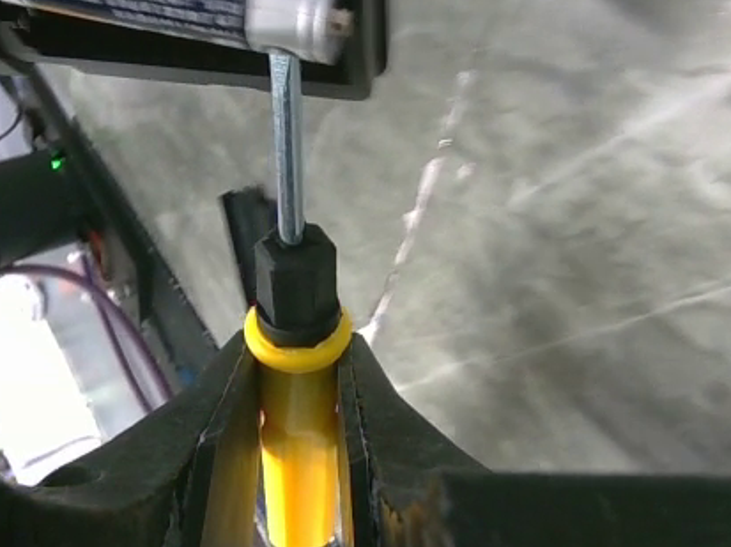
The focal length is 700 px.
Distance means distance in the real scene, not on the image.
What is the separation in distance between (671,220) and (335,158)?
0.10m

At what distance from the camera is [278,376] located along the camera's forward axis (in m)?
0.12

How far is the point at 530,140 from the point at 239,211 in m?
0.14

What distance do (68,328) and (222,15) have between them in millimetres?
795

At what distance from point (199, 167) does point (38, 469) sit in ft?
7.97

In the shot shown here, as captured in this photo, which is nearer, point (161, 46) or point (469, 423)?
point (161, 46)

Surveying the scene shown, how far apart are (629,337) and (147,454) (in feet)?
0.29

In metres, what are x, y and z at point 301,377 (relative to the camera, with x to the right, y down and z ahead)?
(-0.012, 0.019, 0.125)

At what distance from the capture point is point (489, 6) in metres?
0.13

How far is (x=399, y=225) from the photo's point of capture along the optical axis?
0.17 meters

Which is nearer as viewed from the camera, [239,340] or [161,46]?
[161,46]

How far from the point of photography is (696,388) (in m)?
0.12

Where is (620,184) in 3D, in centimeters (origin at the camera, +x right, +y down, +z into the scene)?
(4.2, -1.5, 11.8)

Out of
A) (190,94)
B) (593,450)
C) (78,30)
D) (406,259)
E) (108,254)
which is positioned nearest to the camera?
(78,30)

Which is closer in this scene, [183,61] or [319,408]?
[183,61]

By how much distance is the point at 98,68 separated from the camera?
0.333 feet

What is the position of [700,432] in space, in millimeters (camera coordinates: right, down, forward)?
(57, 27, 123)

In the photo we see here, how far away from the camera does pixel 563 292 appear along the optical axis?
137mm

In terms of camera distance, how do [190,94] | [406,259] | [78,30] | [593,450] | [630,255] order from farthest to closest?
[190,94] > [406,259] > [593,450] > [630,255] > [78,30]

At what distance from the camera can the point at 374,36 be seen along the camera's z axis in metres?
0.09

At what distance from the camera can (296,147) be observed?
3.89 inches

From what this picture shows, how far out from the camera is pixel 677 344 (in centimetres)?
12.0
